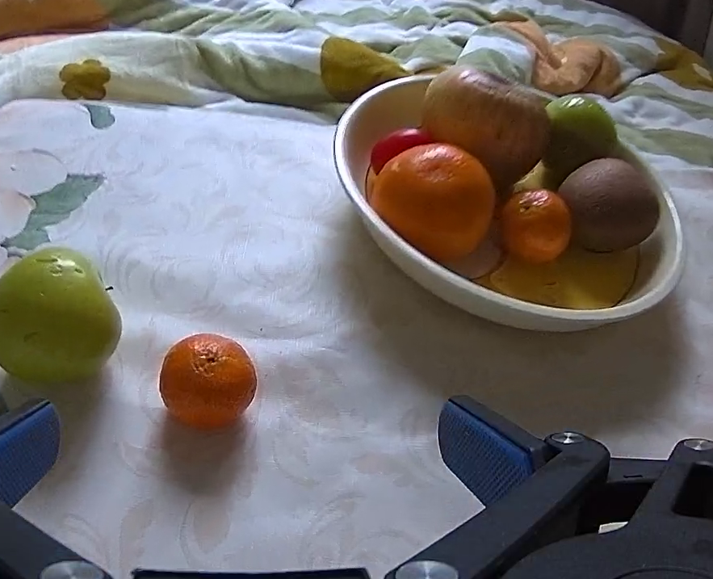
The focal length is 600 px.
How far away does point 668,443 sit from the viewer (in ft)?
0.794

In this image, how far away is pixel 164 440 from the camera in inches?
8.35

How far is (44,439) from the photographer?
4.75 inches

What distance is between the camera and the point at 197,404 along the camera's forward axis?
205 millimetres

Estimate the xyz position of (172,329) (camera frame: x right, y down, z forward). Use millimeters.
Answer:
(-77, 17, 245)

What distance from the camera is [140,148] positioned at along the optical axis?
32.6 cm

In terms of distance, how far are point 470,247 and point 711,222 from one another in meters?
0.216

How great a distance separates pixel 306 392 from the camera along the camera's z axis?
23.6cm

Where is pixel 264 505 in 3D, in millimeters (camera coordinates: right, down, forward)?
(-30, 77, 202)

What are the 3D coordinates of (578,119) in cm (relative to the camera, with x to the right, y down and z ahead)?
(12.9, -9.4, 31.8)

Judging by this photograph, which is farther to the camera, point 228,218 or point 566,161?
point 566,161

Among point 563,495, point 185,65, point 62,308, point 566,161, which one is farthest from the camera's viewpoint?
point 185,65

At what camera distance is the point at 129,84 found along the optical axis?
655 millimetres

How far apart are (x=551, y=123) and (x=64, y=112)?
30.0cm

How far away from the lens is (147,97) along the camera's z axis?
0.665 m

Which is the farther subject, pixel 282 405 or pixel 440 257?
pixel 440 257

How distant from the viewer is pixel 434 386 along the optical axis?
9.71 inches

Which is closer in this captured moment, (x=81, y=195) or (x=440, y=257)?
(x=440, y=257)

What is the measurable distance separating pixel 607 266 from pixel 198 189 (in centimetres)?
22.2

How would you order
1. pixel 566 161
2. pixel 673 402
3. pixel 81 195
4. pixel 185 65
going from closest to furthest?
1. pixel 673 402
2. pixel 81 195
3. pixel 566 161
4. pixel 185 65

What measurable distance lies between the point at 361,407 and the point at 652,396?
0.141 meters

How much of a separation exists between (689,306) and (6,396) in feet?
1.125

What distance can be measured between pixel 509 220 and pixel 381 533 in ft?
0.509
